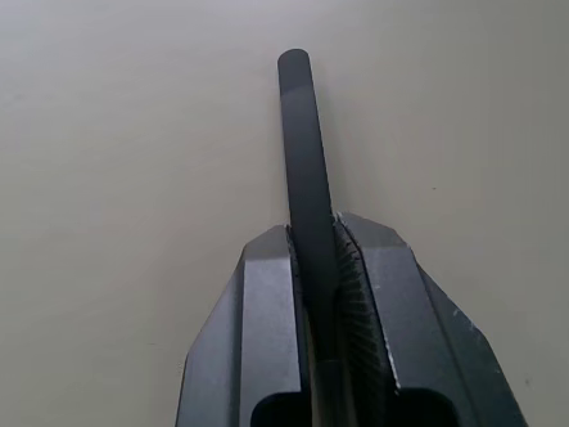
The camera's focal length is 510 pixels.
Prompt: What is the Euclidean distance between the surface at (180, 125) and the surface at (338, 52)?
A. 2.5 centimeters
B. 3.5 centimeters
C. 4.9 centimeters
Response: C. 4.9 centimeters

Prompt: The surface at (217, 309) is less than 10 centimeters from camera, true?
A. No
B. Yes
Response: B. Yes

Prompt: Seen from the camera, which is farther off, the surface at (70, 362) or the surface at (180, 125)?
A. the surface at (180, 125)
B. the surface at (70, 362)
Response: A. the surface at (180, 125)

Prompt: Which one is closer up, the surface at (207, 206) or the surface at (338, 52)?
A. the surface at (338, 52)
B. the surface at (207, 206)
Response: B. the surface at (207, 206)

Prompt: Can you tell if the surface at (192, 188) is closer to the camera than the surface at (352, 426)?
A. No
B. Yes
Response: A. No

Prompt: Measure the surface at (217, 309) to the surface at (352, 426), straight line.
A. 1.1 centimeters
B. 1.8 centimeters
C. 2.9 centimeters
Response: C. 2.9 centimeters

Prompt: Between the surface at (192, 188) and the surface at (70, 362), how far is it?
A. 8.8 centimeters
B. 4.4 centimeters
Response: B. 4.4 centimeters

